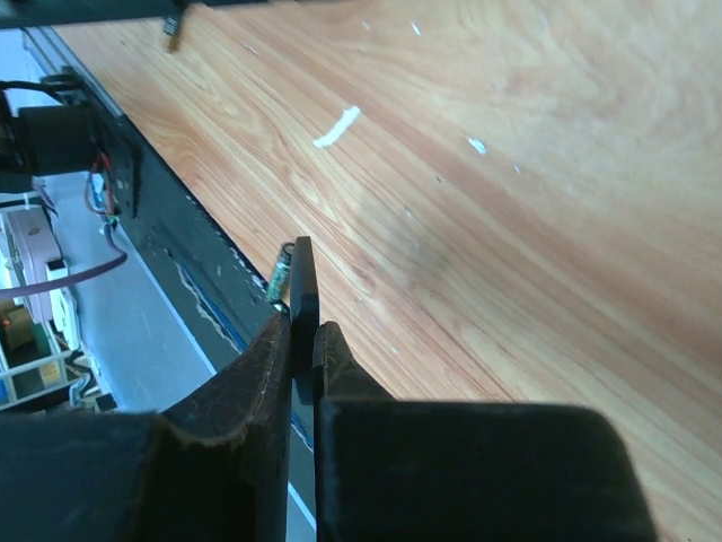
<question>The spot at <668, 120> and the spot at <476, 89>: which is further from the camera? Tell me briefly.</question>
<answer>The spot at <476, 89> is further.</answer>
<question>Depth estimate for the spot at <598, 195>, please. Tell me briefly.</question>
<answer>I'd say 13.8 cm.</answer>
<question>The spot at <677, 383>: less than 7.6 cm from camera? Return a boolean.</question>
<answer>false</answer>
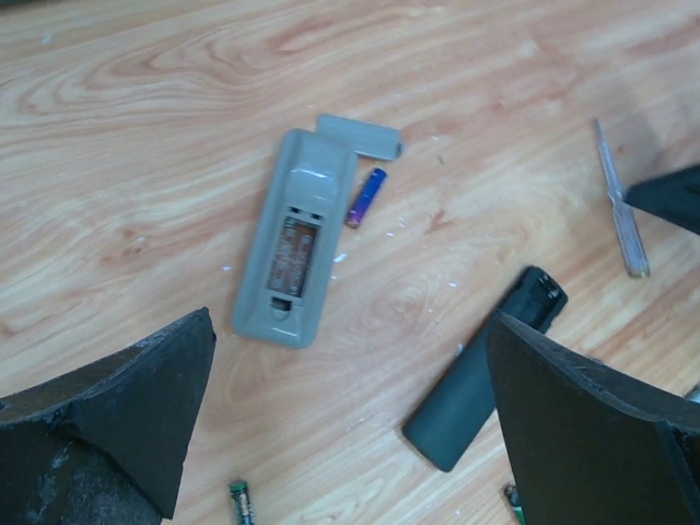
<question>The spot at <7, 313> and the spot at <374, 161>: which is further from the camera? Tell me briefly.</question>
<answer>The spot at <374, 161> is further.</answer>
<question>Depth estimate for the spot at <181, 465>, please. Tell me briefly.</question>
<answer>I'd say 12.1 cm.</answer>
<question>The spot at <327, 341>: less than 20 cm from camera? Return a boolean.</question>
<answer>false</answer>
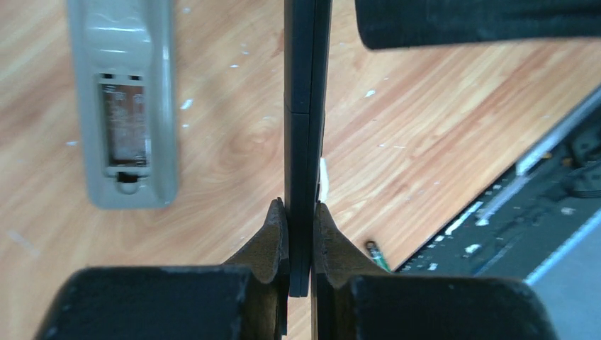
<question>The spot at <495, 103> and the spot at <84, 190>: which is further from the camera? Tell me briefly.</question>
<answer>The spot at <495, 103> is further.</answer>
<question>Depth estimate for the spot at <478, 174>, please. Tell me briefly.</question>
<answer>I'd say 26.6 cm.</answer>
<question>The spot at <383, 137>: less than 12 cm from camera? Return a boolean.</question>
<answer>false</answer>
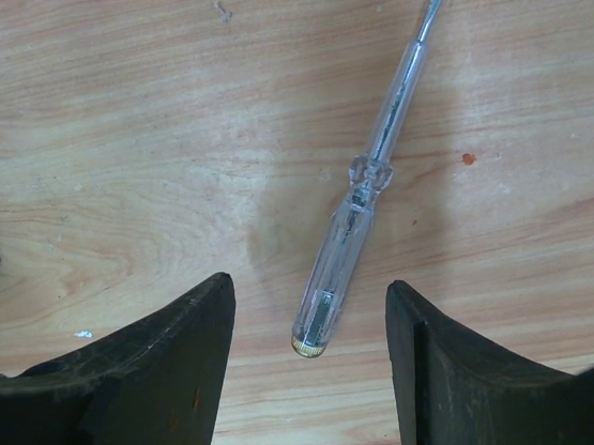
<question>The spot at <456, 166> and the spot at <348, 407>: which is further from the camera? Tell me briefly.</question>
<answer>The spot at <348, 407> is further.</answer>
<question>Depth estimate for the spot at <484, 205>, please. Tell me briefly.</question>
<answer>I'd say 14.5 cm.</answer>
<question>The spot at <235, 415>: less than 44 cm from camera? Return a boolean.</question>
<answer>true</answer>
